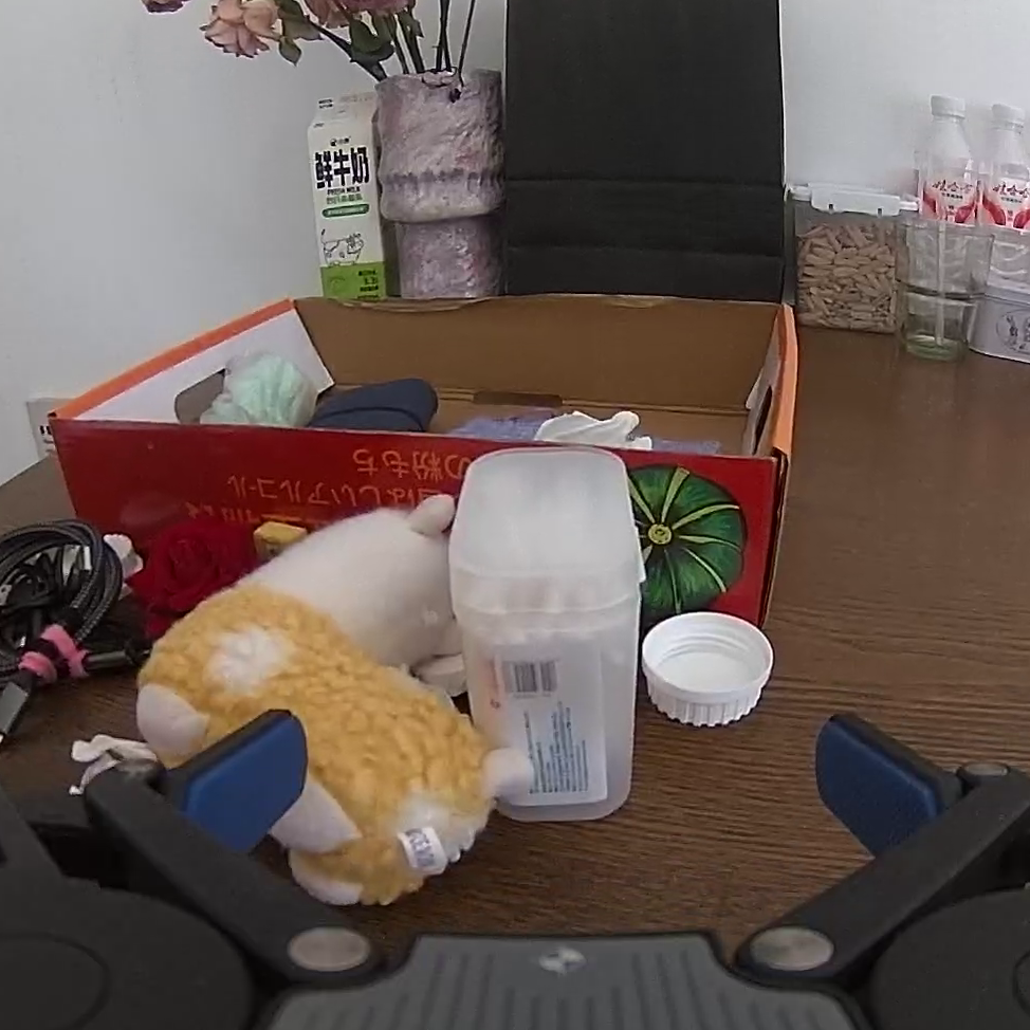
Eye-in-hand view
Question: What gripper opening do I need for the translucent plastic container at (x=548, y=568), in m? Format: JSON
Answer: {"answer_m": 0.039}

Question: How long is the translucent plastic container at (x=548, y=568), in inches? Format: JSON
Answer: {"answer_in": 3.8}

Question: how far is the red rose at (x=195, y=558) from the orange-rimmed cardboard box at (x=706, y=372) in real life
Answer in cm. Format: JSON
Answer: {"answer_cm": 30.6}

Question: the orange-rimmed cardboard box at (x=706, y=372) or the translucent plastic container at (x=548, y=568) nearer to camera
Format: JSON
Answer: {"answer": "translucent plastic container"}

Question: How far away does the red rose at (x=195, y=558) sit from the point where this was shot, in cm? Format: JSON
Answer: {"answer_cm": 27.6}

